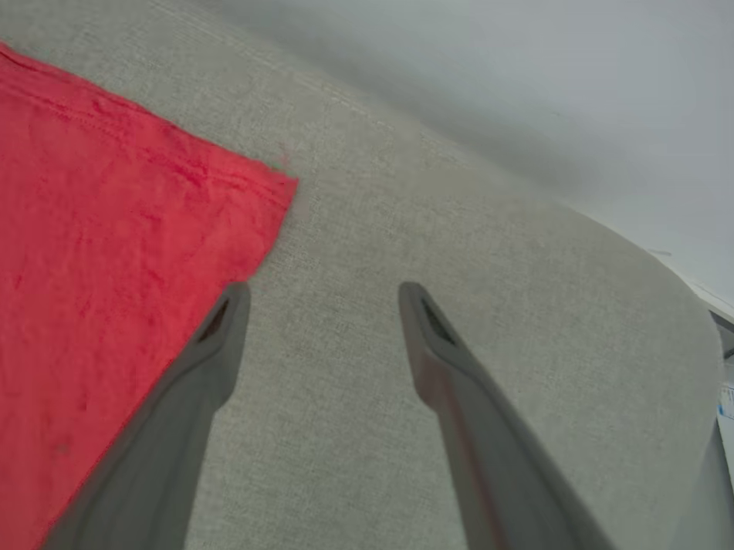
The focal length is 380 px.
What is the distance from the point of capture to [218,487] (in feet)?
0.596

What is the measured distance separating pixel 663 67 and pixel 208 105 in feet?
1.048

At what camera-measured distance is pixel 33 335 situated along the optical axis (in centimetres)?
15.7

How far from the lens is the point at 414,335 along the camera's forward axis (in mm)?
94

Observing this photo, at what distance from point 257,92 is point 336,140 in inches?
2.03

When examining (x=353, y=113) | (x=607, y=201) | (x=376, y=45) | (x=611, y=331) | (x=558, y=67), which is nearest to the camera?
(x=353, y=113)

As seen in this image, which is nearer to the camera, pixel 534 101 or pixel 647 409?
pixel 647 409

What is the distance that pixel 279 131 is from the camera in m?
0.203

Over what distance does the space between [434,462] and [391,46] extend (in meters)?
0.356

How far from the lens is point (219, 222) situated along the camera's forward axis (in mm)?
188

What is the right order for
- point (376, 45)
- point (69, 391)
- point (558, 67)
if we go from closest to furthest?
1. point (69, 391)
2. point (558, 67)
3. point (376, 45)

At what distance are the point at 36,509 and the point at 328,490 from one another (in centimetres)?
14.4

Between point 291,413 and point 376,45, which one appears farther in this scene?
point 376,45

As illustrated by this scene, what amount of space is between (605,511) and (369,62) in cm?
42.6

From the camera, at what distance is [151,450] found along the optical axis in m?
0.058

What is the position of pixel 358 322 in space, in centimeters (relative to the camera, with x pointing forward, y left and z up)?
(20.9, 0.5, -2.6)

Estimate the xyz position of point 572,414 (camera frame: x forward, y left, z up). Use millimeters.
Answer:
(254, -131, -90)

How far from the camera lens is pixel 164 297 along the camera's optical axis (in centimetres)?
17.6

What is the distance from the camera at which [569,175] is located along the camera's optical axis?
0.463 m

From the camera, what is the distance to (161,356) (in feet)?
0.572

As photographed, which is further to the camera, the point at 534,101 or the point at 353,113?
the point at 534,101

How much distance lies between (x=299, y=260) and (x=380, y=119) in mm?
104

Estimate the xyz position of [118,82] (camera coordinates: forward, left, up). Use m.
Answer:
(0.177, 0.128, 0.100)
